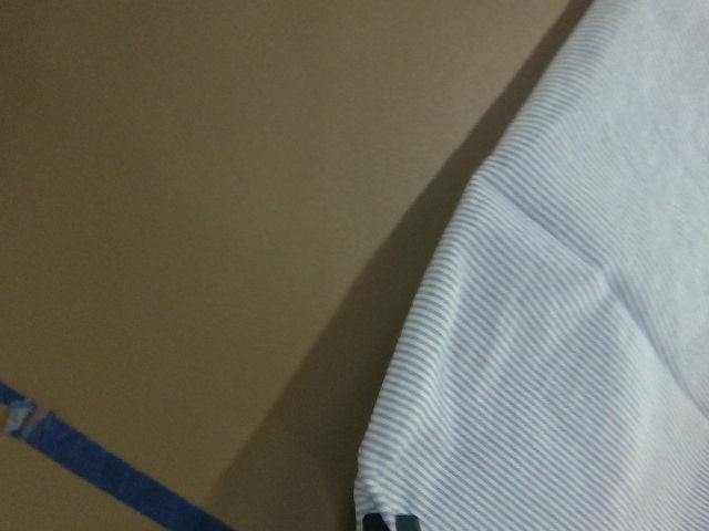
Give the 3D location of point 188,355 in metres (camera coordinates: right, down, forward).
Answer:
(-0.050, 0.026, 0.156)

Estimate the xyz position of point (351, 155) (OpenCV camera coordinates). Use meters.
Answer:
(-0.001, -0.038, 0.174)

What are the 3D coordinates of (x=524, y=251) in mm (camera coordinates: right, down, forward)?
(63, -6, 193)

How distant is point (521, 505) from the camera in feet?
0.621

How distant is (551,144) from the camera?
0.665 ft

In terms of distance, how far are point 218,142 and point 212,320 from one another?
5.5 centimetres

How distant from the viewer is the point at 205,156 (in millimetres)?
156

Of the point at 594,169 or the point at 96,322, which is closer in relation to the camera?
the point at 96,322

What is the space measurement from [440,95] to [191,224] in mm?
100

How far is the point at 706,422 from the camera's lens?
247 millimetres

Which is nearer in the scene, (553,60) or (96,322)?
(96,322)

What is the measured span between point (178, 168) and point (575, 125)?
0.509 ft

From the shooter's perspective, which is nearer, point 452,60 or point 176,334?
point 176,334

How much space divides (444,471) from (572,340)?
0.073 m

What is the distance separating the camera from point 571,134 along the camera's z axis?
8.18 inches

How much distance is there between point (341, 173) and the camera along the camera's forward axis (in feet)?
0.568

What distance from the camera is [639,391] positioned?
8.57 inches

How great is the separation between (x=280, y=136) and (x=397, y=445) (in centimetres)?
10.6

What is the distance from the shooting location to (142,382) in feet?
0.496

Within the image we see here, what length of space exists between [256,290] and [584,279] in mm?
128

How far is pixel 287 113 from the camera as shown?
0.165 metres

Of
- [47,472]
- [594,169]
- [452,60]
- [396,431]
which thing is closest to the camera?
[47,472]

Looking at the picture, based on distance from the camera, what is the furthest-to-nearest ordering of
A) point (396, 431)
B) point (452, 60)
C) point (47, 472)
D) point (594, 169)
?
point (594, 169) → point (452, 60) → point (396, 431) → point (47, 472)
